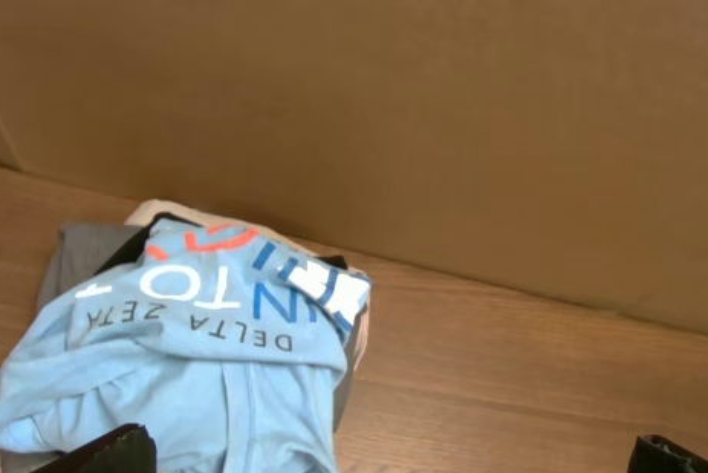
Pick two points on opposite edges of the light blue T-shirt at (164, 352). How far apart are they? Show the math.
Actual size ≈ 21.7 cm
Edge pixels: (46, 307), (330, 416)
Size in the image = √((330 − 46)² + (416 − 307)²) = 304 px
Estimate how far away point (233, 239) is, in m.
0.38
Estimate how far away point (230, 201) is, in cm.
56.8
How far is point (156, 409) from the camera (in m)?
0.32
